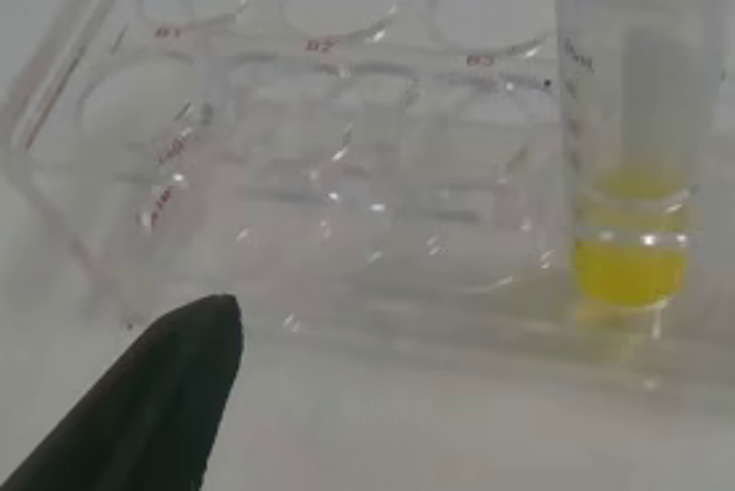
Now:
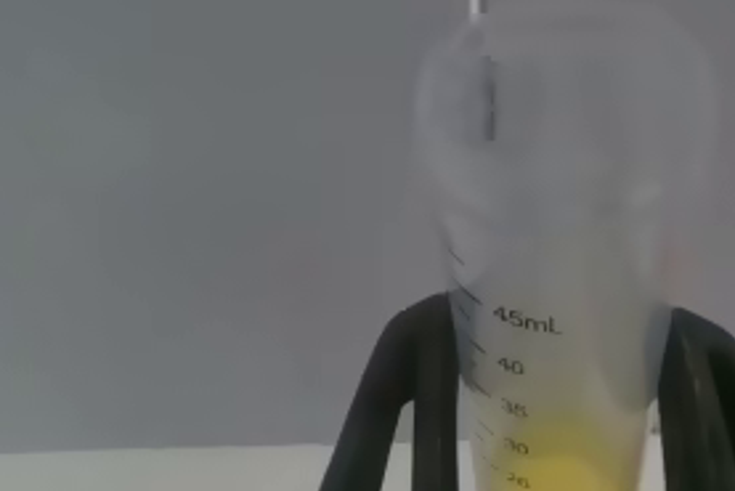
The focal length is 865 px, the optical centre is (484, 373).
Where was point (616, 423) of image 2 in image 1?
moved
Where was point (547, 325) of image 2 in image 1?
moved
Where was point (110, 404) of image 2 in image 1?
out of view
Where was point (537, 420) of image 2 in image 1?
moved
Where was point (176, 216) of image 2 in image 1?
out of view
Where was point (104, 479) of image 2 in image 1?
out of view
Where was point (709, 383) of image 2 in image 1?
on the gripper
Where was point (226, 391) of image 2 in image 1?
out of view
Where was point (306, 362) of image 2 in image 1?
out of view
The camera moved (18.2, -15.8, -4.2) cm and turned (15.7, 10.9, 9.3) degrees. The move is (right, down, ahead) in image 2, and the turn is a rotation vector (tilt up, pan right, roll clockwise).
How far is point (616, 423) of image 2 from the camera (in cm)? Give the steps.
Match in image 1: it moved, so can't triangulate
Depth ≈ 12.1 cm
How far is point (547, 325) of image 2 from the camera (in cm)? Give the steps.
Match in image 1: it moved, so can't triangulate
Depth ≈ 10.8 cm
